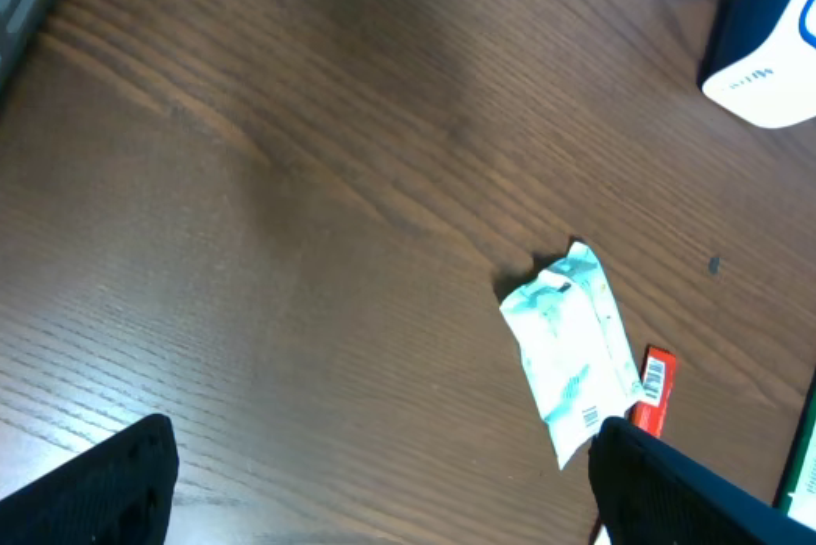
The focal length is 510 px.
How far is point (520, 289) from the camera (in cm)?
31.9
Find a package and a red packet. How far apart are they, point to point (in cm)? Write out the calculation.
Package: at (560, 311), depth ≈ 31.7 cm
Red packet: at (662, 363), depth ≈ 37.7 cm
Gap across the image ≈ 10.8 cm
Depth gap = 37.7 − 31.7 = 6.0 cm
Straight-line distance = √(gap across the image² + depth gap²) = √(10.8² + 6.0²) = 12.4 cm
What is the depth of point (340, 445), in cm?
30.5
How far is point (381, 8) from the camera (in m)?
0.311
